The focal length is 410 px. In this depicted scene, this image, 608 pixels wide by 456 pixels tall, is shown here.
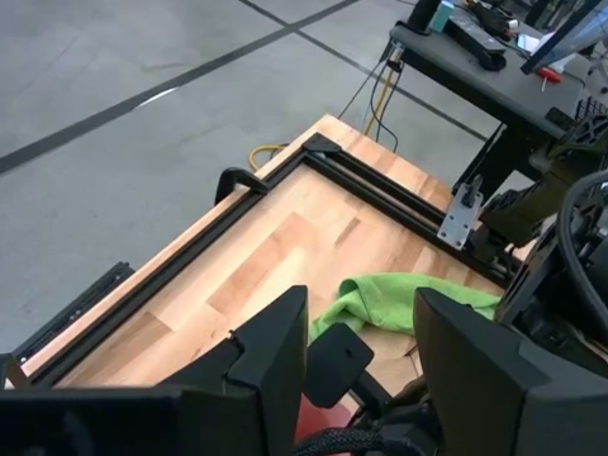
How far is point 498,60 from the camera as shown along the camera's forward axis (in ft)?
3.145

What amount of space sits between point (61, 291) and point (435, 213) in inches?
50.13

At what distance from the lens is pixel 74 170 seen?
5.832 feet

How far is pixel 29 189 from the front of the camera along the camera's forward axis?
5.447 ft

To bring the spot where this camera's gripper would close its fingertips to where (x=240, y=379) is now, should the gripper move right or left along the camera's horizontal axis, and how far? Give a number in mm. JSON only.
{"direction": "left", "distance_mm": 25}

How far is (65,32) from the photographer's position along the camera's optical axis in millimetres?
2410

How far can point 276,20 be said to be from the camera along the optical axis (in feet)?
10.770

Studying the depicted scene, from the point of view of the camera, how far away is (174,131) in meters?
2.110

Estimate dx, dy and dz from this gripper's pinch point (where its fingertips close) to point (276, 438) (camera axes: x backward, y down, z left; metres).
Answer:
(0.039, 0.016, 0.021)

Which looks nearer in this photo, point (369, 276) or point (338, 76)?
point (369, 276)

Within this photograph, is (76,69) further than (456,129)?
No

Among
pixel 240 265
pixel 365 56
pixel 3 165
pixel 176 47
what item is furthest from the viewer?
pixel 365 56

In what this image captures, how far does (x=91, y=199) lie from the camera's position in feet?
5.585

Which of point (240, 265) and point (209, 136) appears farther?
point (209, 136)

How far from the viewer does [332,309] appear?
561mm

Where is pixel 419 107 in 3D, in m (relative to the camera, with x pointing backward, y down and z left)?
(-2.904, -0.867, -0.833)

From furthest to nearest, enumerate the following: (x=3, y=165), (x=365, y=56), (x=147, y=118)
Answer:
(x=365, y=56) > (x=147, y=118) > (x=3, y=165)

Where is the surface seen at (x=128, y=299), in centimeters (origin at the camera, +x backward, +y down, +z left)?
(-50.9, 8.7, 21.3)

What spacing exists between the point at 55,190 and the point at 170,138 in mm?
582

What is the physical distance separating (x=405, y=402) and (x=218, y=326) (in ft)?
1.064

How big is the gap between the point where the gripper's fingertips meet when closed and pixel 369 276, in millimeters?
506

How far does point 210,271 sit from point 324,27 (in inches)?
133.42

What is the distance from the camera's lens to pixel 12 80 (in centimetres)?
203.7

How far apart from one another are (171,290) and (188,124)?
5.853 ft

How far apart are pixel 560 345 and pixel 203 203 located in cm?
174.7

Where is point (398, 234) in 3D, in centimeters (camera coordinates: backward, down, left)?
(-72.9, 1.3, -17.0)

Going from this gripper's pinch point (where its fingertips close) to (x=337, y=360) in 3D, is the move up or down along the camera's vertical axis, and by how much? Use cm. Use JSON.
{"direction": "down", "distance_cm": 7.0}
